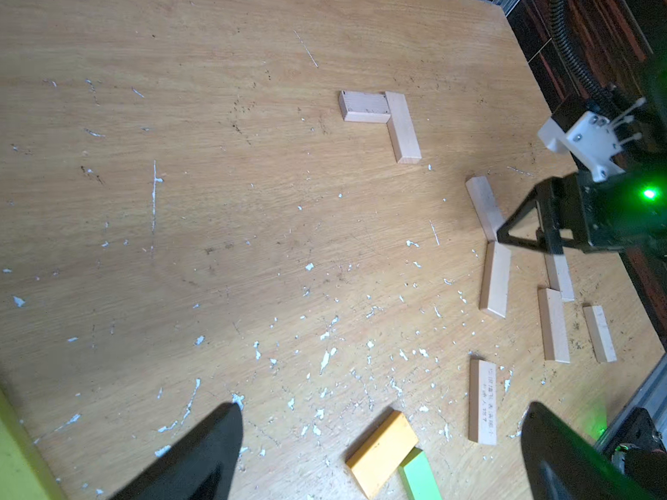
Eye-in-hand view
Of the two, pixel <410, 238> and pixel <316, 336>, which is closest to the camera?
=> pixel <316, 336>
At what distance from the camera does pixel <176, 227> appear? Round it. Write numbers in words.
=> twenty-six centimetres
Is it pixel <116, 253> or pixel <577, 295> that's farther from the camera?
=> pixel <577, 295>
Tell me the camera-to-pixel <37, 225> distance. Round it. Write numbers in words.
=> twenty-three centimetres
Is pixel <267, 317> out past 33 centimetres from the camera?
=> no
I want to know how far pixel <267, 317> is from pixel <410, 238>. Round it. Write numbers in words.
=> seventeen centimetres
